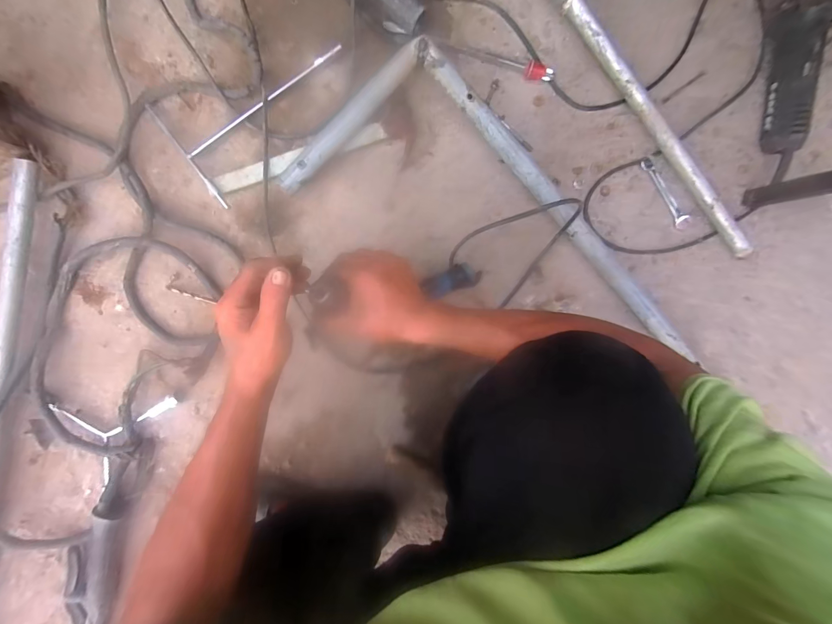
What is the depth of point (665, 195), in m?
0.61
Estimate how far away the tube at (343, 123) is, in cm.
51.5
